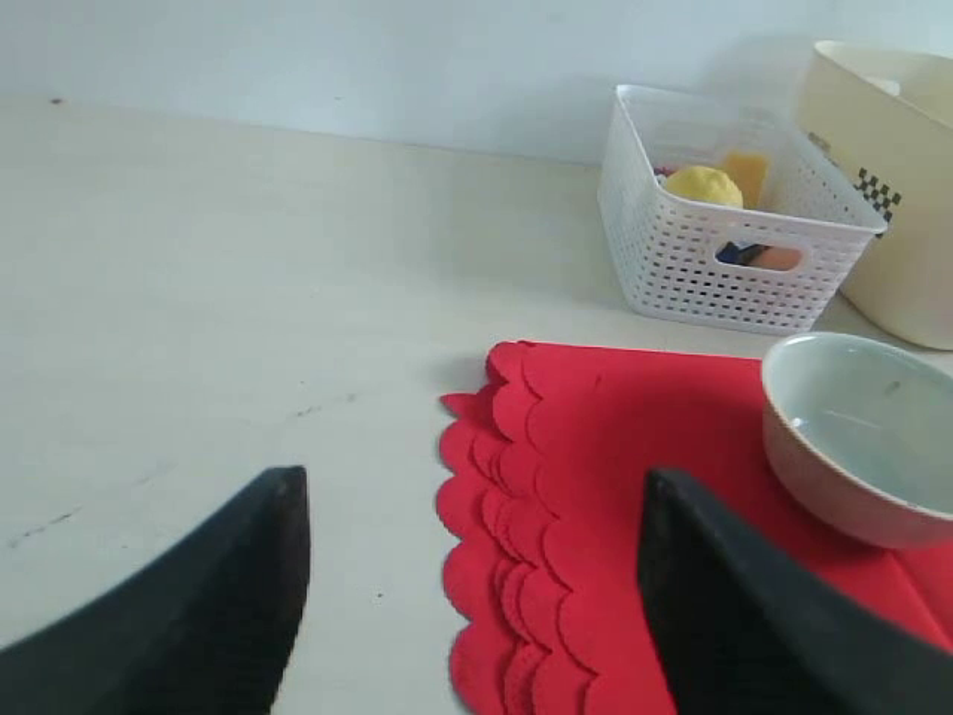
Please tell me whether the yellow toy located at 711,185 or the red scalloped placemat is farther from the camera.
the yellow toy

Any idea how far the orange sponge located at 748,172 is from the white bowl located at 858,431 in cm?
~24.1 cm

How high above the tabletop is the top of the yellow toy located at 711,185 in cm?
~9.6 cm

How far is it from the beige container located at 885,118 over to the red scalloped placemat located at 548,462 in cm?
~34.5 cm

